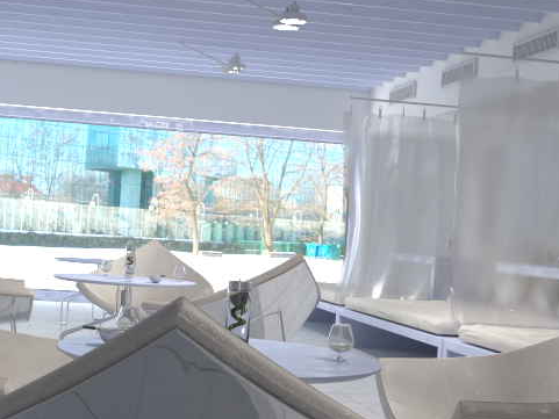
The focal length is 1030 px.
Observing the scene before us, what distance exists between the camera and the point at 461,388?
3.29 meters

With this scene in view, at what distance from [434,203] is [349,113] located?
1.00 metres

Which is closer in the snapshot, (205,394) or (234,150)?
(205,394)

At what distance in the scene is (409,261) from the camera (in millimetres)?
8394

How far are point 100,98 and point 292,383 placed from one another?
960cm

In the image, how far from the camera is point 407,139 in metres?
8.34

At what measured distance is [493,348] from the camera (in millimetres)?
5480

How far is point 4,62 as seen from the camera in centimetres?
1039

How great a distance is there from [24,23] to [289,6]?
2.98 m

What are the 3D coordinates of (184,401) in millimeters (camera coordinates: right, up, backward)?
(-119, -239, -1271)

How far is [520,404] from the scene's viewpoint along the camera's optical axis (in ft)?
8.31

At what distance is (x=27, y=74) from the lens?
411 inches

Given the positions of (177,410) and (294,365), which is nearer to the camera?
(177,410)

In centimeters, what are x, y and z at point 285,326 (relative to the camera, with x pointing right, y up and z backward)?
(3, -60, -522)

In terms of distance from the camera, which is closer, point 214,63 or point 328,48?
point 328,48

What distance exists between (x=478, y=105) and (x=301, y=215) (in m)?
6.86

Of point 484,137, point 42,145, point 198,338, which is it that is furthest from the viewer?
point 42,145

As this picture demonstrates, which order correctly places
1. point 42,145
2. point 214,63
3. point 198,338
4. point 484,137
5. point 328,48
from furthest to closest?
point 42,145 → point 214,63 → point 328,48 → point 484,137 → point 198,338

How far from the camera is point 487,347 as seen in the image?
18.3 ft

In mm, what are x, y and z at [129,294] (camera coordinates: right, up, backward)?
(-861, -487, -5862)

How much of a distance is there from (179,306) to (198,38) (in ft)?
26.2

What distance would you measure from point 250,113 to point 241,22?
9.60 feet

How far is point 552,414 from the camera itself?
252cm
